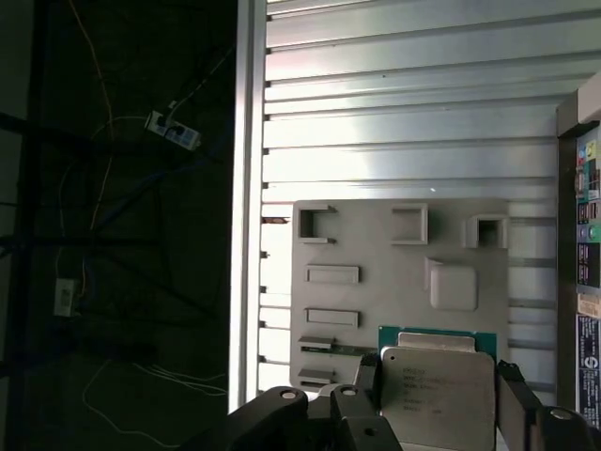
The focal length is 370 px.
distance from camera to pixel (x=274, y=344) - 42 cm
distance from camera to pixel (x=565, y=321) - 33 cm
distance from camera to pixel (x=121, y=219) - 134 cm
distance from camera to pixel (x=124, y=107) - 136 cm
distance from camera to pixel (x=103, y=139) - 138 cm
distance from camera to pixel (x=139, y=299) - 131 cm
